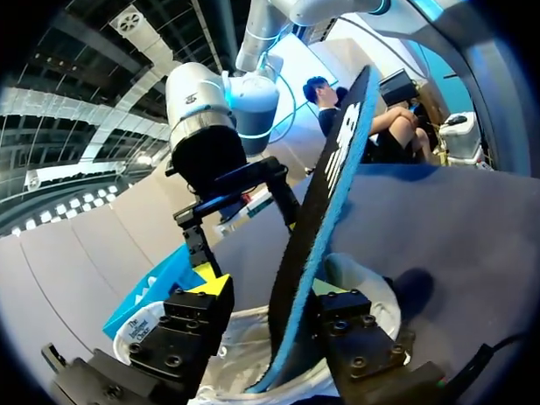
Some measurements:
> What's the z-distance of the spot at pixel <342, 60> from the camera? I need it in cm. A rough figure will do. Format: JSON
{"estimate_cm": 175}
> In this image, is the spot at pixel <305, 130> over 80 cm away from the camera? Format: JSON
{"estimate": true}
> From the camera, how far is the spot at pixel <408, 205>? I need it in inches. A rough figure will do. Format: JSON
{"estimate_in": 10}
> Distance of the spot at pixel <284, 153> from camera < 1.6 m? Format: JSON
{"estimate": false}
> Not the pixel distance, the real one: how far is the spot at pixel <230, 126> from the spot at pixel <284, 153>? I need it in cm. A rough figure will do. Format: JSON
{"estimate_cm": 197}
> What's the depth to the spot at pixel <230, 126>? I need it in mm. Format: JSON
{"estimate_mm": 149}
